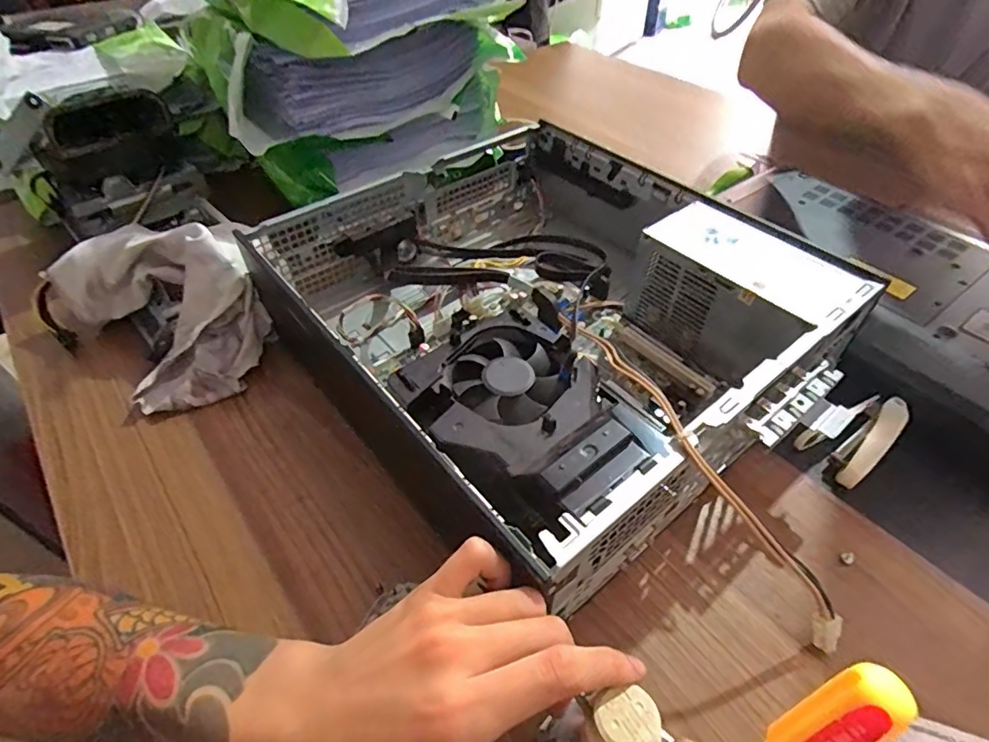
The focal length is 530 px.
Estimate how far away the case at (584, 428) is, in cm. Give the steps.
Endpoints: (242, 233), (569, 619)
Real size ≈ 41.1 cm
Size in pixels = sqrt((569 - 242)^2 + (619 - 233)^2) = 506 px
Depth = focal length * real size / size in pixels = 530 * 41.1 / 506 = 43.0 cm
